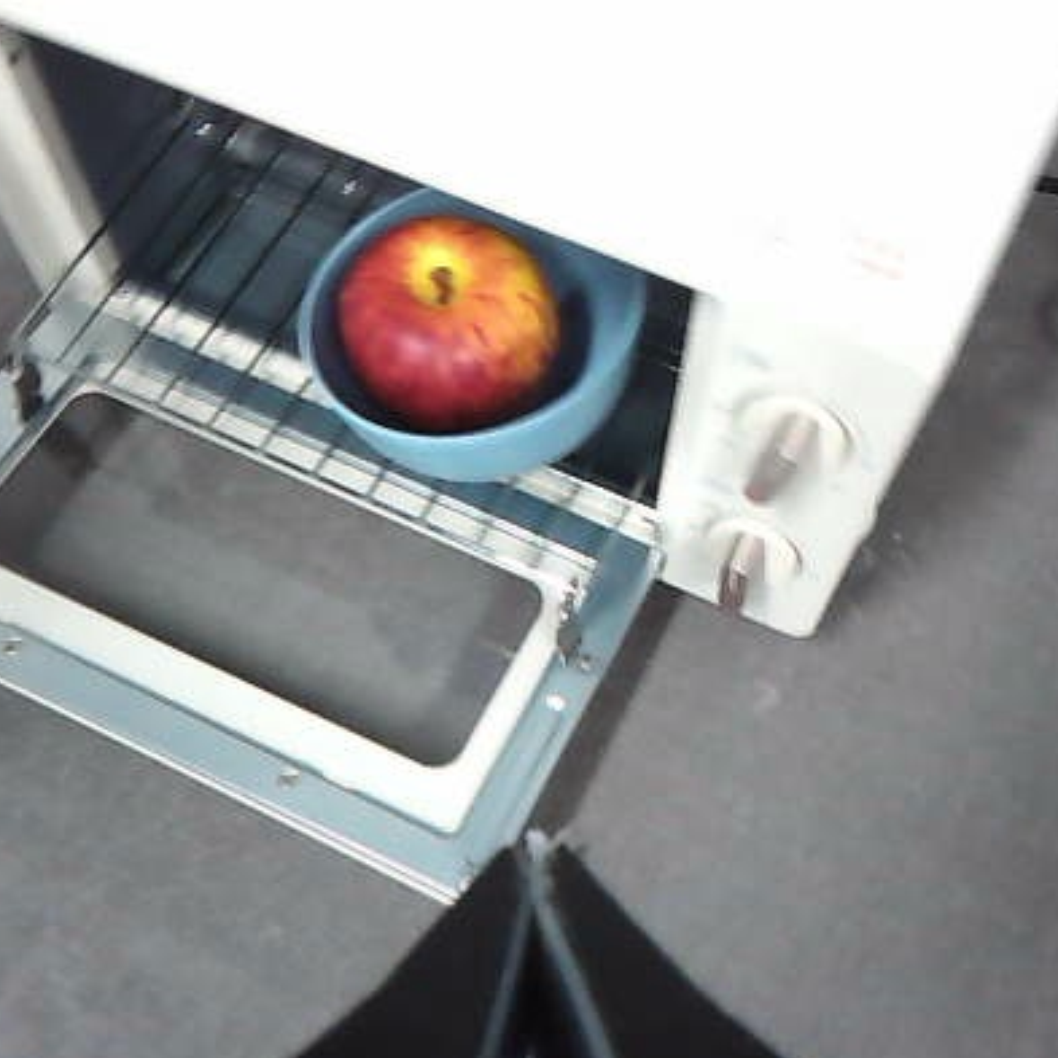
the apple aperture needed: 72 mm
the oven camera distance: 535 mm
